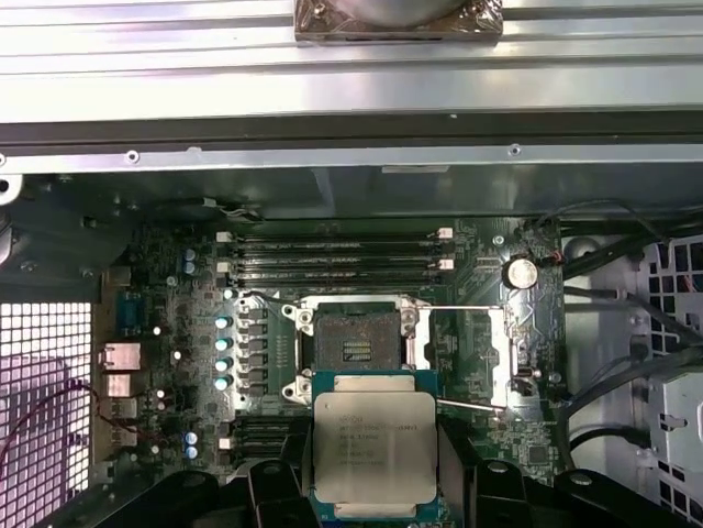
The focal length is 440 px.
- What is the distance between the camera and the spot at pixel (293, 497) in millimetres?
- 97 mm
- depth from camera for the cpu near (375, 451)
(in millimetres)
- 152 mm
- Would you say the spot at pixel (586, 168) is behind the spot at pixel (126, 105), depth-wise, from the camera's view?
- nope
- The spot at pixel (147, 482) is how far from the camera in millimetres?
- 295 mm
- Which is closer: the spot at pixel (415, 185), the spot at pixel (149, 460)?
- the spot at pixel (415, 185)
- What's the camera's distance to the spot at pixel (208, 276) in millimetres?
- 304 mm
